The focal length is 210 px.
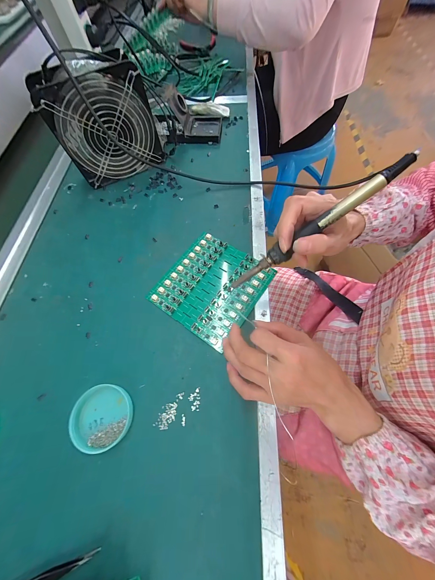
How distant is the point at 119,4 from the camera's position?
0.751 metres

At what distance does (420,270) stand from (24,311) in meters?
0.515

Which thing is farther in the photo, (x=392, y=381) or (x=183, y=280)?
(x=183, y=280)

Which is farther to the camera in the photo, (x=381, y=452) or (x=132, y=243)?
(x=132, y=243)

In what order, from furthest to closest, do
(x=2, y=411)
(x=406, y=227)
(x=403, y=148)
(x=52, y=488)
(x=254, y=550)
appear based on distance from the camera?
(x=403, y=148)
(x=406, y=227)
(x=2, y=411)
(x=52, y=488)
(x=254, y=550)

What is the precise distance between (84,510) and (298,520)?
3.012 feet

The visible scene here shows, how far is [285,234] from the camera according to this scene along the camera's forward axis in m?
0.205

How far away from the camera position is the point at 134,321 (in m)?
0.295

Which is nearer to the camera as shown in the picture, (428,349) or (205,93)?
(428,349)

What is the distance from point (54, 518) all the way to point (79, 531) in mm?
29

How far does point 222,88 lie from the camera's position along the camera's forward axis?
0.519 meters

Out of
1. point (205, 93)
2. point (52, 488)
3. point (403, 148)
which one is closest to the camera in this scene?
point (52, 488)

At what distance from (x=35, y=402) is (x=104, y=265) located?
0.637ft

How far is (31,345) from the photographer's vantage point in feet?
0.951

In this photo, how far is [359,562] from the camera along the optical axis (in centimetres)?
72.2

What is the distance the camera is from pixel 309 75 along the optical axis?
0.693 meters

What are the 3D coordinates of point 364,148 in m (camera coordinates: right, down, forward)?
(1.069, -1.034, 1.545)

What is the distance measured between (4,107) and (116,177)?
1.107 ft

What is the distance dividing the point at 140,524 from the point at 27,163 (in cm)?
64.8

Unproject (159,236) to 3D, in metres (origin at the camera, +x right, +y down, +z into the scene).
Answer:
(-0.097, -0.088, 0.350)

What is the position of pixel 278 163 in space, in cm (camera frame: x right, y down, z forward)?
(28.5, -59.6, 99.3)

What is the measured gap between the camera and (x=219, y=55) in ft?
1.871

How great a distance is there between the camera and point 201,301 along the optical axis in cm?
29.9
